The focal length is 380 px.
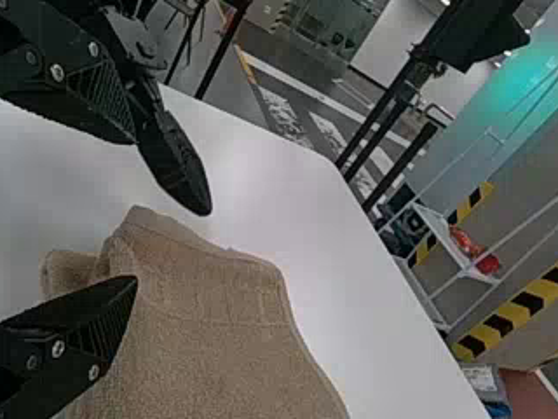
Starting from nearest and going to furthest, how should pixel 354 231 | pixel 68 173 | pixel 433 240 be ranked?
1. pixel 68 173
2. pixel 354 231
3. pixel 433 240

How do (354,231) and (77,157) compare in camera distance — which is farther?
(354,231)

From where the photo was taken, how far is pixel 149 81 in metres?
0.32

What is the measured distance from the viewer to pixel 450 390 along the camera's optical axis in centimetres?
45.0

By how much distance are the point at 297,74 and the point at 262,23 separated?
2258mm

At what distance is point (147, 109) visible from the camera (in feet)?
1.02

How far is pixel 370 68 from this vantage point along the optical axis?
11.39 meters

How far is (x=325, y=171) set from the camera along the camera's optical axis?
0.80 meters

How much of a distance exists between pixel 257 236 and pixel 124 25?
28.3 cm

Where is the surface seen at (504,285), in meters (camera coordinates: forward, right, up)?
(1.981, 1.178, -0.396)

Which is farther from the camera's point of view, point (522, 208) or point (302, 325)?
point (522, 208)

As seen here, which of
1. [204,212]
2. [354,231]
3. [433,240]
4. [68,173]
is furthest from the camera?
[433,240]

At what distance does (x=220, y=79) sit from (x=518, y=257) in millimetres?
3052

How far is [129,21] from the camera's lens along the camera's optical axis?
11.69 inches

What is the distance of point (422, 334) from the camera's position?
50.9 centimetres

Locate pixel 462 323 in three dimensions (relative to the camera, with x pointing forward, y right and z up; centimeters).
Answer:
(211.6, 102.5, -63.8)

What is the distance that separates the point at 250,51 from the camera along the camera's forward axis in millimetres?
5679

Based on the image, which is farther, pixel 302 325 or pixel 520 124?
pixel 520 124

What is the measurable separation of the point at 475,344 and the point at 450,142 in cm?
129.5

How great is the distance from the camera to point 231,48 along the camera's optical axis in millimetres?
5150

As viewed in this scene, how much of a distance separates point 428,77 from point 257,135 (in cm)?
1047.5

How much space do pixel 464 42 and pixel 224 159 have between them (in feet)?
5.74

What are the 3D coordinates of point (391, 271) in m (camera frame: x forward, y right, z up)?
(0.602, 0.178, -0.098)
